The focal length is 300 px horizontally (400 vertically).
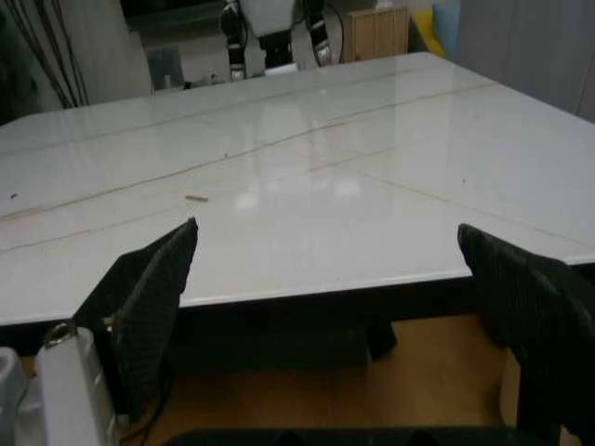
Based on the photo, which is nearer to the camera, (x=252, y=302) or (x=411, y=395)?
(x=252, y=302)

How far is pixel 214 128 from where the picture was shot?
0.613 m

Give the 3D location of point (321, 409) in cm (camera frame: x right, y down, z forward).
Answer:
(9.5, 48.7, 106.9)

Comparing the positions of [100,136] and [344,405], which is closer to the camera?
[100,136]

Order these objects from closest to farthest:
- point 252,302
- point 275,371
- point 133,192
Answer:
point 252,302
point 133,192
point 275,371

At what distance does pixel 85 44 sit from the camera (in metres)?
2.563

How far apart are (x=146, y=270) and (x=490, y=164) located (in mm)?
394

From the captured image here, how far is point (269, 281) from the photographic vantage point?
10.33 inches

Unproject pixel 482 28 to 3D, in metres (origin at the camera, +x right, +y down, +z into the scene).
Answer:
(0.930, -0.735, 1.482)

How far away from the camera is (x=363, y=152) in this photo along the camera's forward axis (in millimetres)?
430

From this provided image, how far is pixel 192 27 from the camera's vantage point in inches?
96.40

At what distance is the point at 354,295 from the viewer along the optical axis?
0.250 meters

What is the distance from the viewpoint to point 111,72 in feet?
8.666

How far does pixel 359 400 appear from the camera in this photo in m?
1.074

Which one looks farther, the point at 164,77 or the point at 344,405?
the point at 164,77

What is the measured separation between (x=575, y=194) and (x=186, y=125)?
2.112ft

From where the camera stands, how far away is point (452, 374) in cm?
110.3

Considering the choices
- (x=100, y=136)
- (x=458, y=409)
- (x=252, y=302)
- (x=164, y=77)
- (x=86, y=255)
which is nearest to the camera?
(x=252, y=302)

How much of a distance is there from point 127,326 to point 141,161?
0.521 metres

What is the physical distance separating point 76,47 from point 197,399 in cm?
264.3

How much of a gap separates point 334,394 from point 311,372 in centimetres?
11.3

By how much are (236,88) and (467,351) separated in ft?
3.635

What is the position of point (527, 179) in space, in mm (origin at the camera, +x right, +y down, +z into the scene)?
(254, -38, 326)
